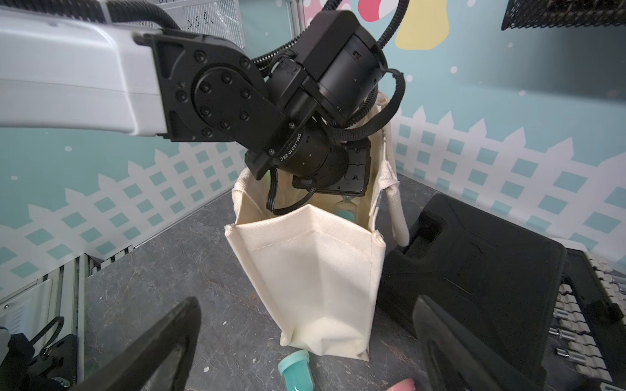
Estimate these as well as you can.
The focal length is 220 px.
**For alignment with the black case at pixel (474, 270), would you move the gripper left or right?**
right

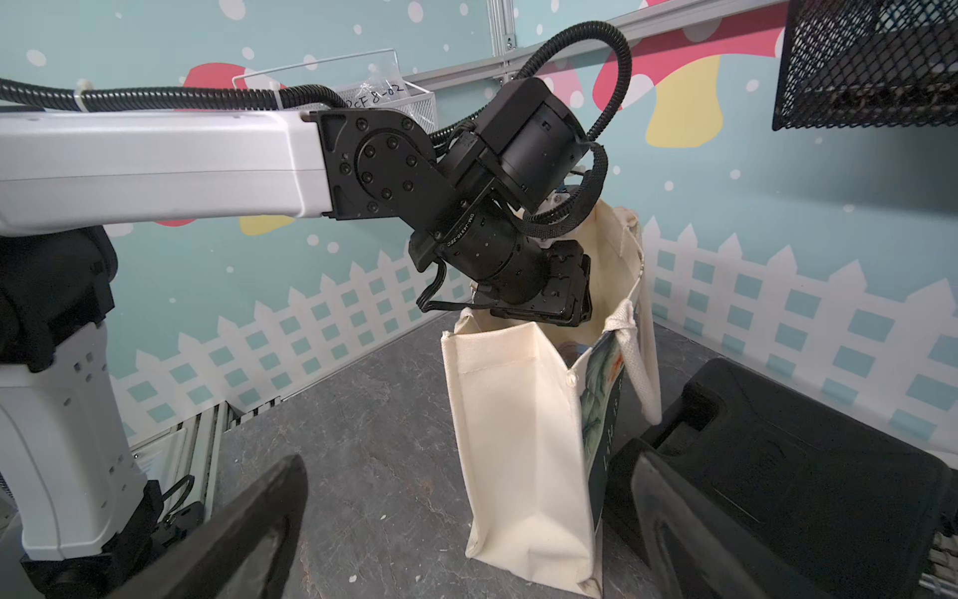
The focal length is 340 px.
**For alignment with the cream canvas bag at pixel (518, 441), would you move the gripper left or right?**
right

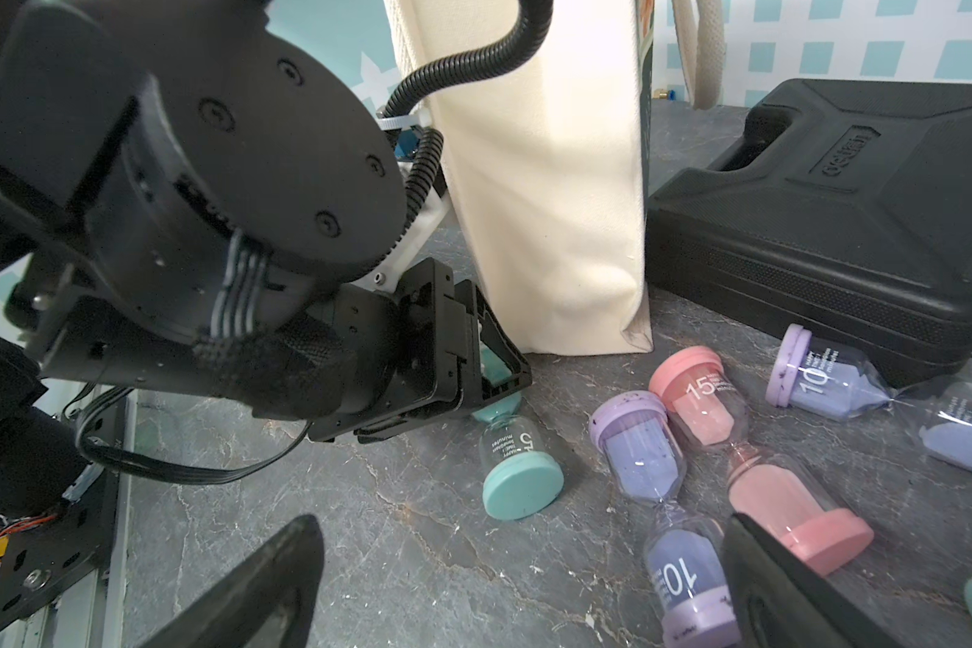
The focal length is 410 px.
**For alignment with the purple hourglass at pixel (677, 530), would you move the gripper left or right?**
right

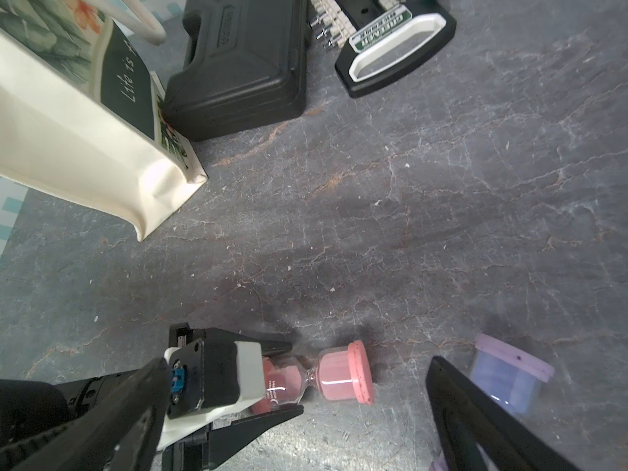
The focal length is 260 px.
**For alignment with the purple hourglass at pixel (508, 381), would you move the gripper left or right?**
right

